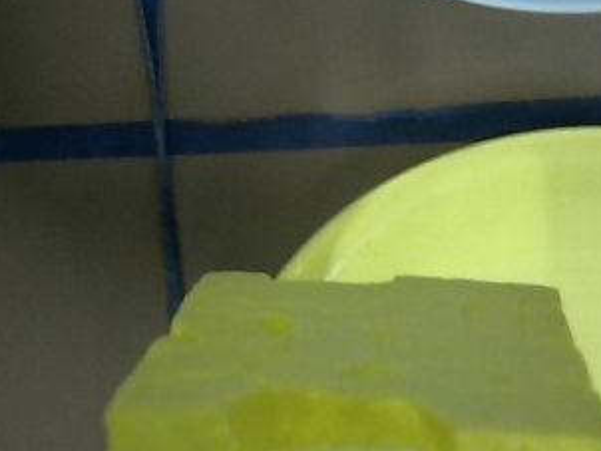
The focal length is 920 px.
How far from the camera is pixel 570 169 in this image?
9.16 inches

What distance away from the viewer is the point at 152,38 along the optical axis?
0.244 meters

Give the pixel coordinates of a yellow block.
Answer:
(369, 438)

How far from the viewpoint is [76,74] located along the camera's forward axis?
0.251 m

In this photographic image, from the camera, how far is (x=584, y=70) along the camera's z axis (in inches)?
9.04

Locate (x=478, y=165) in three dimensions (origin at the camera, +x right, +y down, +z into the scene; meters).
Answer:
(0.045, -0.015, 0.235)

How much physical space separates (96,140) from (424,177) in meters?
0.092

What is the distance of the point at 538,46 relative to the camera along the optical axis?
0.230m

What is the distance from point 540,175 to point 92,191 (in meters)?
0.123

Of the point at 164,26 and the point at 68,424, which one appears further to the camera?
the point at 68,424

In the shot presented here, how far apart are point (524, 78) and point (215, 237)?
3.70 inches

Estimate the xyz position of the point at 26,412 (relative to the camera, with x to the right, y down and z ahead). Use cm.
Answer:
(-8.4, 5.7, 28.7)

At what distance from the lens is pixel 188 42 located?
9.57 inches

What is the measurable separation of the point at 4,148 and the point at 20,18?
0.125 feet

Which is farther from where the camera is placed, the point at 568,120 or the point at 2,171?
the point at 2,171

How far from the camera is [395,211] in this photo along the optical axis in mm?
242

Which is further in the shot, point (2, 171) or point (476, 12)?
point (2, 171)

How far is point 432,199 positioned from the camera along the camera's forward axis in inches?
9.48
